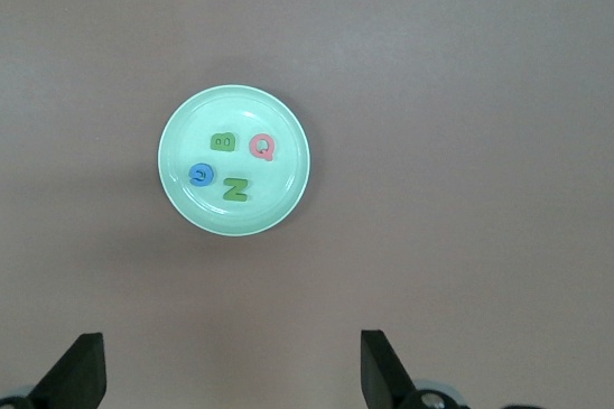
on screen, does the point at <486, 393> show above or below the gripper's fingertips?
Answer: Below.
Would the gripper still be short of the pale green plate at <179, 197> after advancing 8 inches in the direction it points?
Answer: Yes
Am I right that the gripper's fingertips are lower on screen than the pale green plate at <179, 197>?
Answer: Yes.
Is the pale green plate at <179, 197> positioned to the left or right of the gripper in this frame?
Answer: Left.
